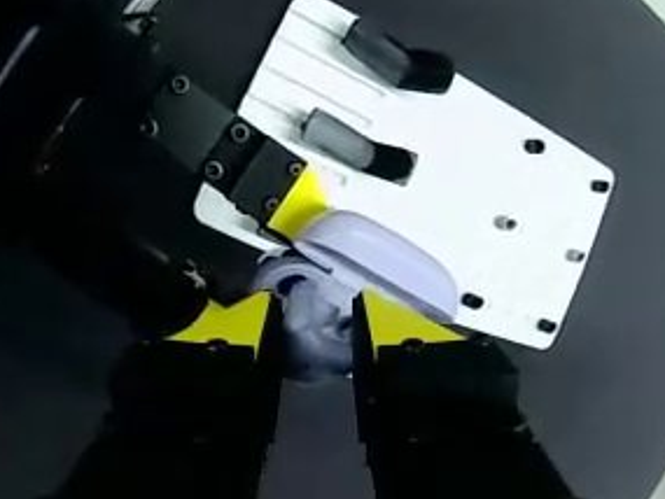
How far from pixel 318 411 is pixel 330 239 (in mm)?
245

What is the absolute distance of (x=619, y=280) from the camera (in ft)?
1.300

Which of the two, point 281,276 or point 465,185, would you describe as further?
point 465,185

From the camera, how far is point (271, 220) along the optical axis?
0.428 feet

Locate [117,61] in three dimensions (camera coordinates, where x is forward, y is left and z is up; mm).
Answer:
(111, 56, 46)

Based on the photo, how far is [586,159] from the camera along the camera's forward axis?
355 mm

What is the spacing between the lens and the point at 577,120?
0.351 metres

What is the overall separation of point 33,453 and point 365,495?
9.74 inches

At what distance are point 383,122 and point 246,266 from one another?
125 millimetres

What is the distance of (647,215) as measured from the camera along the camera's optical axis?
0.395m

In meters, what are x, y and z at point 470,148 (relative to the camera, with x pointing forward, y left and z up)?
(0.323, -0.094, 0.067)

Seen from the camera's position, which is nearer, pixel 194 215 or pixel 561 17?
pixel 194 215

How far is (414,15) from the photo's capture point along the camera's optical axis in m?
0.300

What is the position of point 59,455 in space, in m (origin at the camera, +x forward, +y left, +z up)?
(0.294, 0.188, -0.161)

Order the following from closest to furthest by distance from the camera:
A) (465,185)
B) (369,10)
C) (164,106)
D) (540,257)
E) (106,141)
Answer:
(164,106), (106,141), (369,10), (465,185), (540,257)

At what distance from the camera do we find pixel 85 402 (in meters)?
0.291

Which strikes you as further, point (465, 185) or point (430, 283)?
point (465, 185)

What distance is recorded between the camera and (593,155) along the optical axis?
36.2 centimetres

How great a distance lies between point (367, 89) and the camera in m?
0.296

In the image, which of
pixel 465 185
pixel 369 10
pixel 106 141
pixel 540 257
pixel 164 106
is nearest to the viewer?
pixel 164 106

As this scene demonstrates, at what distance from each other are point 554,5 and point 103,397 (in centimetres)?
43.9

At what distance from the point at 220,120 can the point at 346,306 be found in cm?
5.9

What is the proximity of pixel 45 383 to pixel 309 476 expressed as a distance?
195 millimetres
